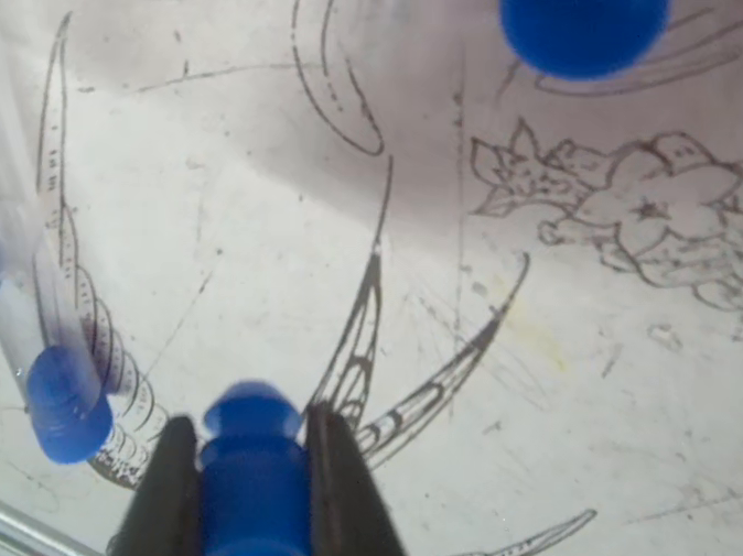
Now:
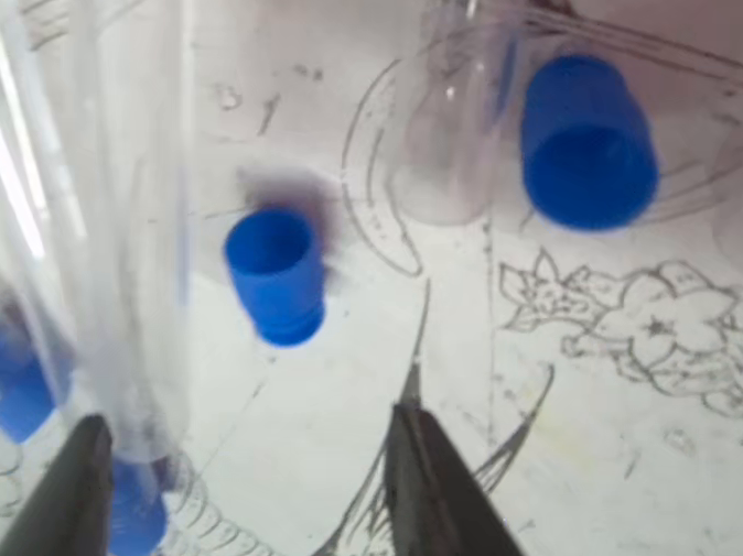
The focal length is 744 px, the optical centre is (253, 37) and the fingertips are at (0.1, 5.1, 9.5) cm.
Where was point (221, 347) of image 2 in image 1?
[163, 238]
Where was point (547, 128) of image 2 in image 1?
out of view
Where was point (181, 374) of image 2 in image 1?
[121, 268]
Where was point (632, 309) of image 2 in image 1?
[620, 190]
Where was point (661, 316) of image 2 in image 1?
[654, 197]
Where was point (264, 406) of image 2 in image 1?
[211, 302]
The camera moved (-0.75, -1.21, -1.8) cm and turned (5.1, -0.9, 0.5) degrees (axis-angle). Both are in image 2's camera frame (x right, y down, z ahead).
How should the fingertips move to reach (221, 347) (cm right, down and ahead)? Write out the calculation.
In image 1: (163, 238)
Lens distortion: small
Without the rotation = (163, 238) rotated by (-5.1, 0.9, -0.5) degrees = (175, 311)
Disparity in x = 175 - 221 = -46 px
Pixels from centre = 175 - 253 = -78 px
Depth = (focal length * move right - pixels from centre * move ahead) / disparity = (744 * (-0.75) - (-78) * (-1.8)) / (-46) = (-558 - 140.4) / (-46) = -698.4 / (-46) = 15.2 cm
Right of the camera ~ -0.6 cm
Down from the camera ~ 5.9 cm
Offset = (right, down, depth) - fingertips = (-0.6, 5.9, 15.2) - (0.1, 5.1, 9.5) = (-0.7, 0.8, 5.7) cm
If I closed now, would that point be between the fingertips? no
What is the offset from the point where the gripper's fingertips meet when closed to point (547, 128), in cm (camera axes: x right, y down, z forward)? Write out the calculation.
In image 1: out of view, so can't triangulate
Depth ~ 9.0 cm
Right of the camera = (x - centre x) * depth / focal length = (547 - 253) * 9.0 / 744 = 3.6 cm
Down from the camera = (y - centre y) * depth / focal length = (128 - 37) * 9.0 / 744 = 1.1 cm
Offset = (right, down, depth) - fingertips = (3.6, 1.1, 9.0) - (0.1, 5.1, 9.5) = (3.5, -4.0, -0.5) cm
If I closed now, would that point be between the fingertips? no
